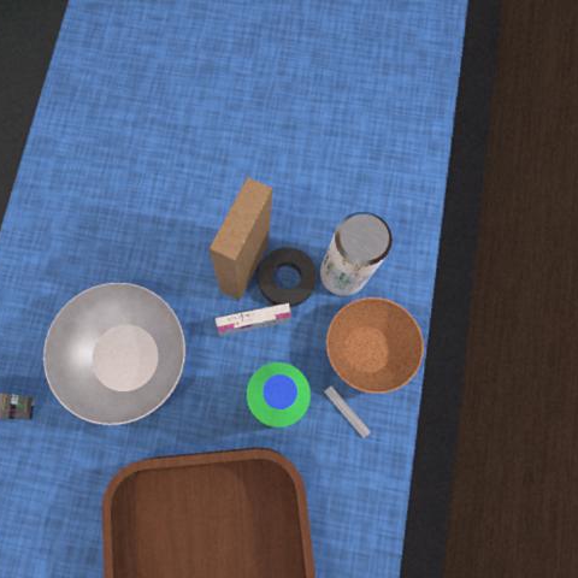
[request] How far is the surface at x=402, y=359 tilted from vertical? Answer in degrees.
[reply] 34
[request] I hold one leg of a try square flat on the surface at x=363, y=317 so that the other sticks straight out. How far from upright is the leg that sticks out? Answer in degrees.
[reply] 55
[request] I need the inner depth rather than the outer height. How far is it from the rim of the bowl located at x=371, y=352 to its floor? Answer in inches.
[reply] 1.6
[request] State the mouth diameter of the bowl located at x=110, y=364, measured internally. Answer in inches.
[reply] 5.7
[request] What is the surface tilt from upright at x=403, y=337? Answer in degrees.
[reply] 33
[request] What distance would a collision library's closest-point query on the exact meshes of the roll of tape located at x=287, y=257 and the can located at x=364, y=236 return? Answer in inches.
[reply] 0.2
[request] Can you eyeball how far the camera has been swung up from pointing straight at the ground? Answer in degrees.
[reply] 14
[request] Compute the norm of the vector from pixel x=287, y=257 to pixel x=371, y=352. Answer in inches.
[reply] 5.5
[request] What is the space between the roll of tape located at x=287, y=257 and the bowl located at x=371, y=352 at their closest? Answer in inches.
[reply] 1.7
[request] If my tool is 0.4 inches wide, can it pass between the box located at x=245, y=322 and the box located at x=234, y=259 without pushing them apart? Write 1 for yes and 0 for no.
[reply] 1
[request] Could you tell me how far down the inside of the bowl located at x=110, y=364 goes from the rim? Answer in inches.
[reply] 2.0
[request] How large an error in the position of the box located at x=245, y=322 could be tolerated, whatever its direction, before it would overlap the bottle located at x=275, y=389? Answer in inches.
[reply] 2.0
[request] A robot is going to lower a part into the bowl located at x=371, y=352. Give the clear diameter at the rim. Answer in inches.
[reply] 3.8
